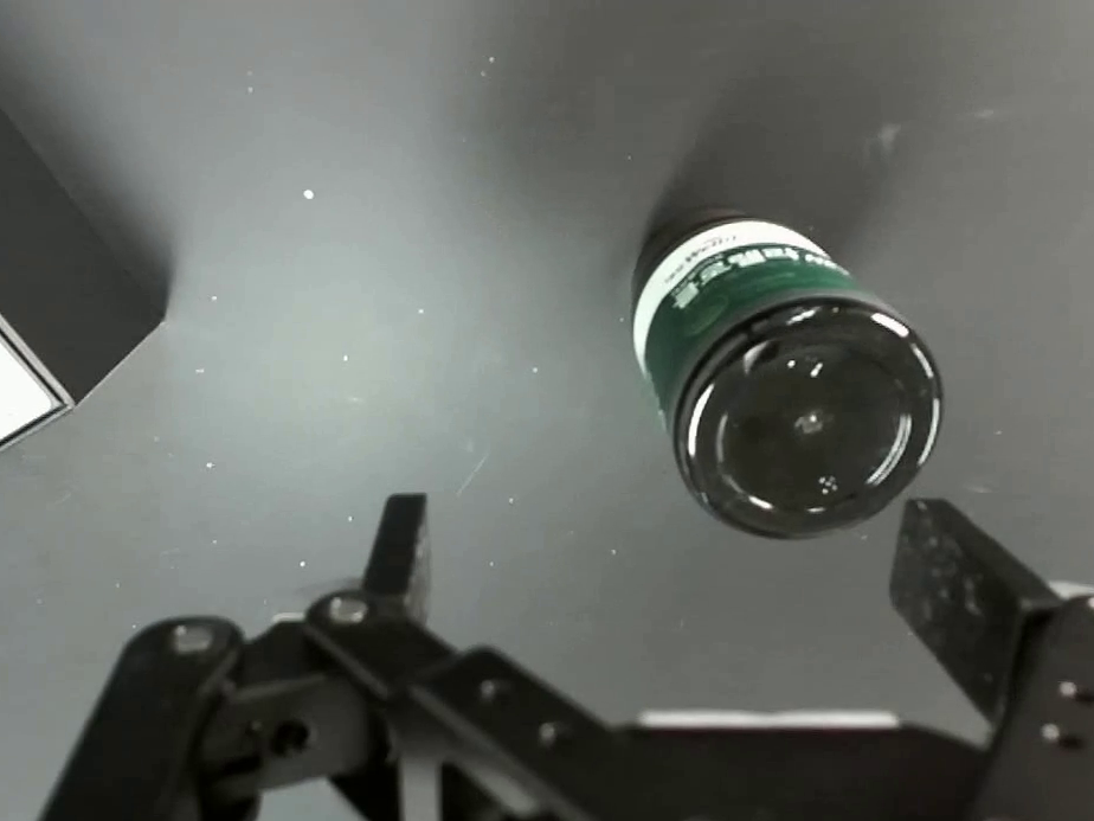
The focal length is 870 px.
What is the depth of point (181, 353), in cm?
32.4
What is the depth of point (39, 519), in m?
0.356
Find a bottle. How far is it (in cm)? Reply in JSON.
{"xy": [787, 365], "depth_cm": 20.2}
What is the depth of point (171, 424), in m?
0.337
